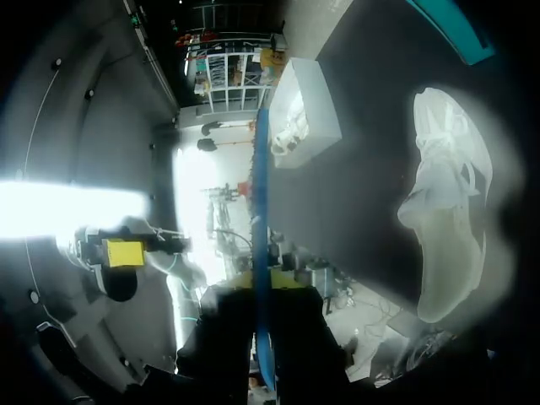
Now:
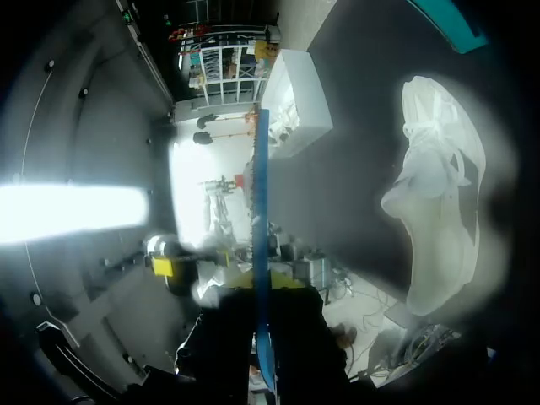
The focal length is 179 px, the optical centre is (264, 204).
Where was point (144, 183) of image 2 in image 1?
[147, 188]
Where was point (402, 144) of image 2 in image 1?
[413, 155]
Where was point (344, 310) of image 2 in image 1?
[345, 320]
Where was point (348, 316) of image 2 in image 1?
[349, 326]
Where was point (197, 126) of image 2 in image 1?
[202, 132]
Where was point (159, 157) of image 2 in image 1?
[162, 162]
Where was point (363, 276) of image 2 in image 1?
[366, 285]
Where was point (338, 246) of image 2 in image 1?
[345, 256]
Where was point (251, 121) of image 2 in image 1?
[254, 129]
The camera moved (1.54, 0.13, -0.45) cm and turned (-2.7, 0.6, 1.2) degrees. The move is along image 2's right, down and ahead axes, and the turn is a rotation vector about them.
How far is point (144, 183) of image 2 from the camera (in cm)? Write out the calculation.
Match in image 1: (147, 188)
Lens distortion: too large to triangulate
Depth by eye ≈ 375.5 cm
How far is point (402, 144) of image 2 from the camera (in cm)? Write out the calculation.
Match in image 1: (413, 155)
Lens distortion: too large to triangulate
Depth by eye ≈ 22.1 cm
